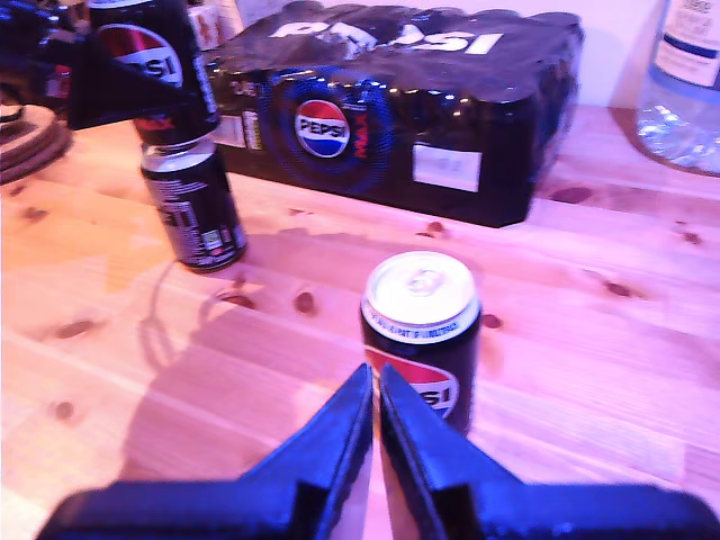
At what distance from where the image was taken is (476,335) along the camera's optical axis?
0.26m

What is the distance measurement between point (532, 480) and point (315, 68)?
1.329ft

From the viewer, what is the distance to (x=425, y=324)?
24.1 centimetres

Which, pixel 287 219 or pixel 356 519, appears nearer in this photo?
pixel 356 519

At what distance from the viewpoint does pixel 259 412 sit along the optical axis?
1.133ft

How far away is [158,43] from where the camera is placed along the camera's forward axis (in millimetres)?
337

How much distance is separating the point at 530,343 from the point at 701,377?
0.356 ft

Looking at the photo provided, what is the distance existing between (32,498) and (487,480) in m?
0.34

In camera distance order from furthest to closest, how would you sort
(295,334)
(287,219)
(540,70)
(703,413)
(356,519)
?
(287,219) → (540,70) → (295,334) → (703,413) → (356,519)

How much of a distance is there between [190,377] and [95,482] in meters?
0.09

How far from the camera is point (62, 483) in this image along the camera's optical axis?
1.042 feet

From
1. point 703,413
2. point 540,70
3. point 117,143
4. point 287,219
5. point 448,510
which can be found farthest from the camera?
point 117,143

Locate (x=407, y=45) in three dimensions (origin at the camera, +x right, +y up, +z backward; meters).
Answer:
(0.042, 0.238, -0.534)

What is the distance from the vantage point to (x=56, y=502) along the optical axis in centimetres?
30.8

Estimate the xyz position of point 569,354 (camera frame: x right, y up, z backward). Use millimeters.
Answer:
(142, -58, -359)

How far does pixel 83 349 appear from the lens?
40.3 cm

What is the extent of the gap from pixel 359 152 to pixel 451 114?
10.3cm

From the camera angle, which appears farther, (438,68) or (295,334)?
(438,68)

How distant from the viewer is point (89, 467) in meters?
0.32

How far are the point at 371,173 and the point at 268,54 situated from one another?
177 mm

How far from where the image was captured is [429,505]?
73mm

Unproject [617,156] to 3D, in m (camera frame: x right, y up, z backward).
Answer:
(0.269, 0.125, -0.552)
